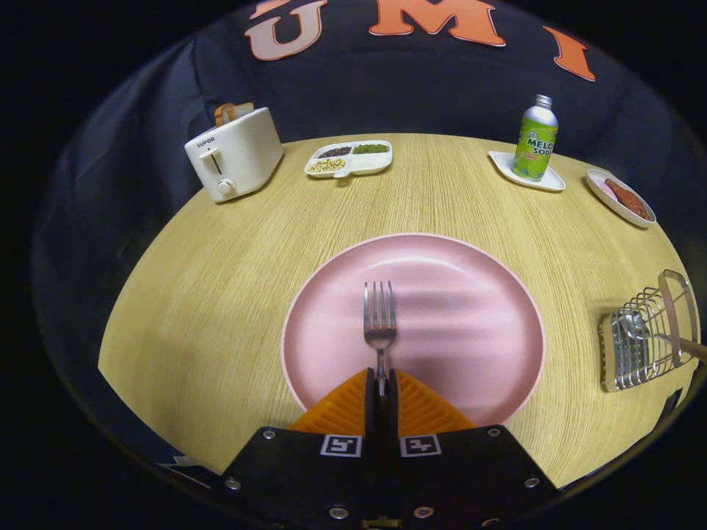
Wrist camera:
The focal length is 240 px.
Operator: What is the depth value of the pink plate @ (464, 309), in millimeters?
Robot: approximately 187 mm
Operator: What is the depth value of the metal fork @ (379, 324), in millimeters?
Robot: approximately 184 mm
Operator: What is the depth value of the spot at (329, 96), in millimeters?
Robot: approximately 526 mm
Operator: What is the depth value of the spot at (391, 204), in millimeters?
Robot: approximately 314 mm
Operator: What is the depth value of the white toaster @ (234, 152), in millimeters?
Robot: approximately 319 mm
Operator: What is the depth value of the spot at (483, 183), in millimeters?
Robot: approximately 326 mm
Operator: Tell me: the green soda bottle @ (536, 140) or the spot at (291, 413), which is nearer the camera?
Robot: the spot at (291, 413)
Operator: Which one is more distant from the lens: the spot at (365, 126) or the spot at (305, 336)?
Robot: the spot at (365, 126)
